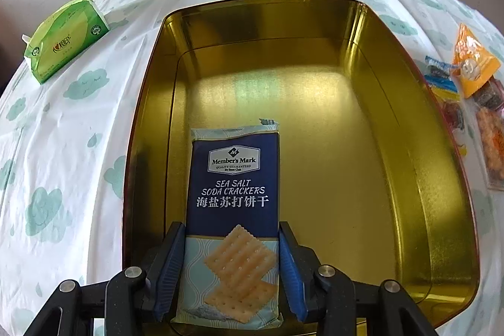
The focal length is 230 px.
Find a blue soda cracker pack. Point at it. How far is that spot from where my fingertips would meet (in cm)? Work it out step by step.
Where the fingertips would meet: pixel (230, 229), depth ~ 13.1 cm
Blue soda cracker pack: pixel (228, 282), depth ~ 9.8 cm
Ahead = object depth - fingertip depth = 9.8 - 13.1 = -3.3 cm
Right of the fingertips ~ -0.1 cm
Down from the fingertips ~ 1.7 cm
Straight-line distance = sqrt(ahead**2 + right**2 + down**2) = sqrt((-3.3)**2 + (-0.1)**2 + 1.7**2) = 3.7 cm
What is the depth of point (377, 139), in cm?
14.2
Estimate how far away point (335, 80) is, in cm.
16.6
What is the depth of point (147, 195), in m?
0.12
